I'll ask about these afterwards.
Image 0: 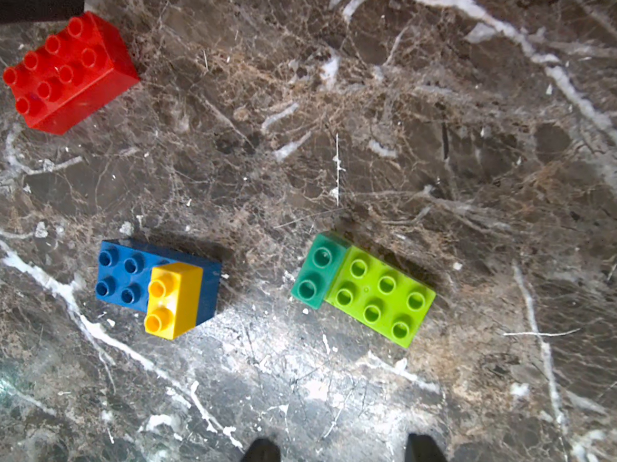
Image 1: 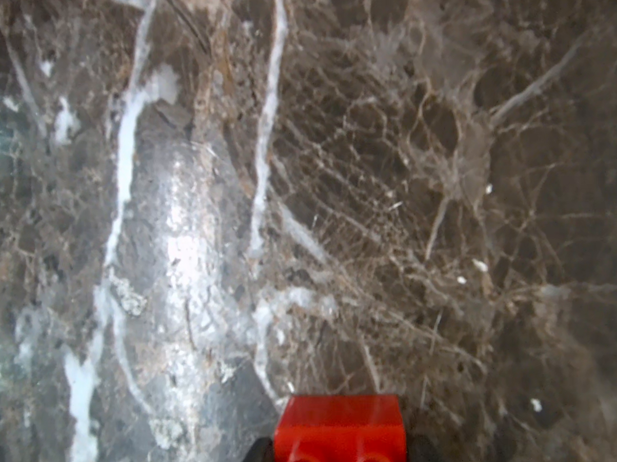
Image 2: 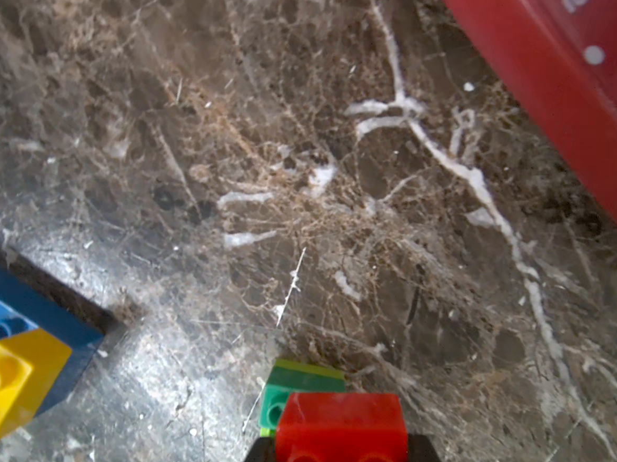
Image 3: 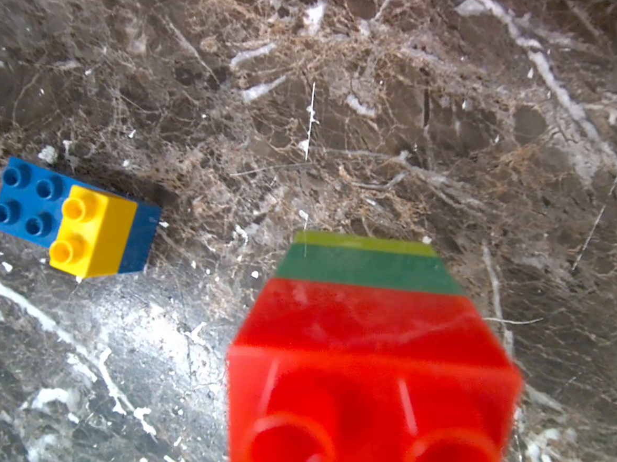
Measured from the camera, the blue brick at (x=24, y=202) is 6.9 inches away.
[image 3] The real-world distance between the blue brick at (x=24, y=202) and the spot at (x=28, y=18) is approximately 3.6 inches.
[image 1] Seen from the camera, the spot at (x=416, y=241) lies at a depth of 3.9 inches.
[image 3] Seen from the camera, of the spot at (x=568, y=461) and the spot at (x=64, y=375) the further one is the spot at (x=64, y=375).
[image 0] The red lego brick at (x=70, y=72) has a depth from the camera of 8.0 inches.
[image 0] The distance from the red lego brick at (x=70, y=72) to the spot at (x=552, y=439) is 12.2 inches.
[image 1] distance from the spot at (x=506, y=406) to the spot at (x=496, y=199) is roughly 2.2 inches
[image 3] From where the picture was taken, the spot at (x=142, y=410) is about 7.2 inches away.
